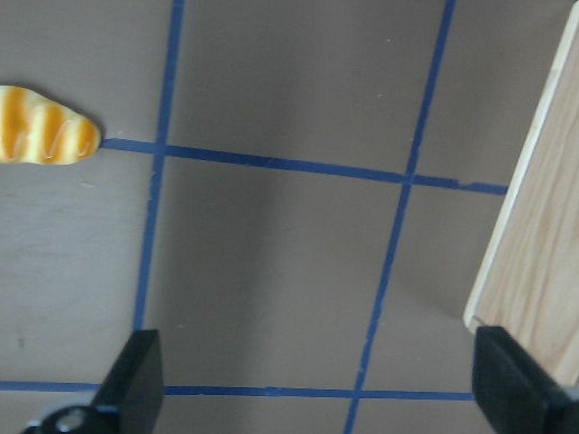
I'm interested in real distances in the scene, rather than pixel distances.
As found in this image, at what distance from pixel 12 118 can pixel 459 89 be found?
0.39 metres

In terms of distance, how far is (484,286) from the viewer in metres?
0.53

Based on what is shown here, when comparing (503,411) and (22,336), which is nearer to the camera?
(503,411)

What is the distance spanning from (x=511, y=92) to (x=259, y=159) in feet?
0.81

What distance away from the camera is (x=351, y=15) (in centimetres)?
45.2

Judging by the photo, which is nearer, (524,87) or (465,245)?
(524,87)

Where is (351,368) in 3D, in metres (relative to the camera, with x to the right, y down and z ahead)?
(0.065, 0.160, 0.550)

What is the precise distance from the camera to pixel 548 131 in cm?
48.7

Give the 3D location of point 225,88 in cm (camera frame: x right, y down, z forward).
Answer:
(-5.5, -11.1, 44.8)

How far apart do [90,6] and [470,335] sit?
19.20 inches

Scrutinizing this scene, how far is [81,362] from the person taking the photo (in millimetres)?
490

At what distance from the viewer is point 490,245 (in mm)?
537

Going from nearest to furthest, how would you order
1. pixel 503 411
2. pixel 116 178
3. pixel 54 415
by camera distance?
pixel 54 415 < pixel 503 411 < pixel 116 178

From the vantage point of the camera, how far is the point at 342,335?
0.54 meters

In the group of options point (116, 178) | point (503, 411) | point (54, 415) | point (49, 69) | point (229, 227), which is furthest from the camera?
point (229, 227)

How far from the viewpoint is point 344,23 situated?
0.45 m

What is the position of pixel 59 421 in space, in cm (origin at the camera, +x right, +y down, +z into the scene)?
(-4.3, 3.8, 9.6)

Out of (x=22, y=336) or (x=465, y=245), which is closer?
(x=22, y=336)

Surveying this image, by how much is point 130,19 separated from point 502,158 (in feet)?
1.20

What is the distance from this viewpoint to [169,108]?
1.455 feet

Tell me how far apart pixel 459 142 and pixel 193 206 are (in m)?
0.26

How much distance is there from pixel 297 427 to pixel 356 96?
0.35m

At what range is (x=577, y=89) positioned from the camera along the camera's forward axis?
18.10 inches
